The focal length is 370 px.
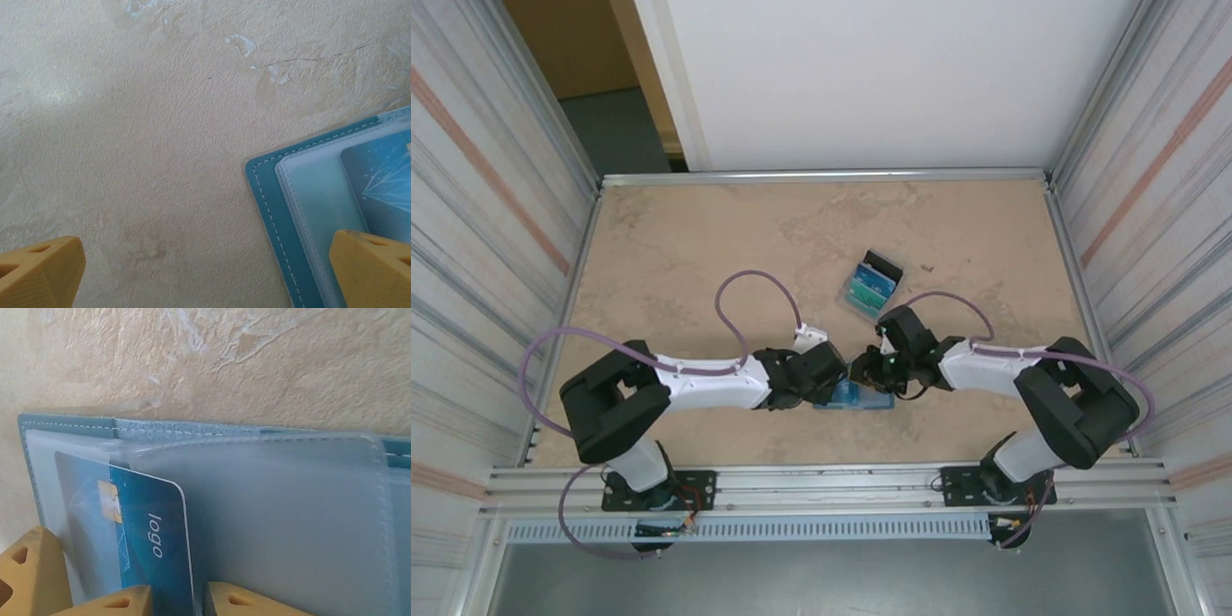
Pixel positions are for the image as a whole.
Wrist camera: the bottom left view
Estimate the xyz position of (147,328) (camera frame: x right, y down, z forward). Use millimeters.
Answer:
(-14, -32, 86)

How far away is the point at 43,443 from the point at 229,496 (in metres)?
0.075

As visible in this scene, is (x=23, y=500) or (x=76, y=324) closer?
(x=76, y=324)

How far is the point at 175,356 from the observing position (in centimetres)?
8.4

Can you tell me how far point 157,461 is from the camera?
0.090 metres

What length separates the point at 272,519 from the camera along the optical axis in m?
0.076

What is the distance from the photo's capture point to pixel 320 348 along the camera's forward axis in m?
0.065

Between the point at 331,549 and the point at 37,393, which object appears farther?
the point at 37,393

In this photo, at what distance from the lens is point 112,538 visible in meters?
0.108

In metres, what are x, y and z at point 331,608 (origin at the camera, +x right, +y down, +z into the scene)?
(0.025, 0.030, 0.075)

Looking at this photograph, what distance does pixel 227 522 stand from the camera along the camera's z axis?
0.273 feet

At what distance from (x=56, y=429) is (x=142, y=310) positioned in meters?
0.057

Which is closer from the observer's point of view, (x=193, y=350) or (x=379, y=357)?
(x=379, y=357)

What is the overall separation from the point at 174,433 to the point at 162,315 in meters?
0.027

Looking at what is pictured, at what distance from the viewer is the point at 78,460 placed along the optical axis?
4.30 inches

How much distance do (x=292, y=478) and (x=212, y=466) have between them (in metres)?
0.018

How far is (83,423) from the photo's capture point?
0.111 metres
